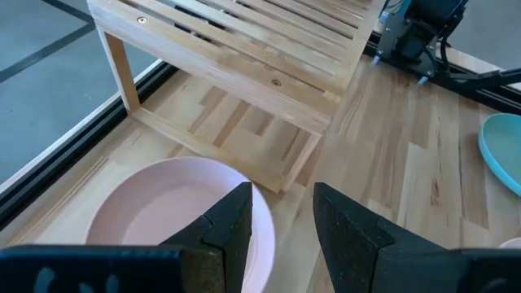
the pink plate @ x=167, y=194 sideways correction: Left 13.0 centimetres.
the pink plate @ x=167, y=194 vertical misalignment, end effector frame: Down 11.1 centimetres.
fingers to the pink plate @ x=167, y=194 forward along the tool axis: 19.3 centimetres.
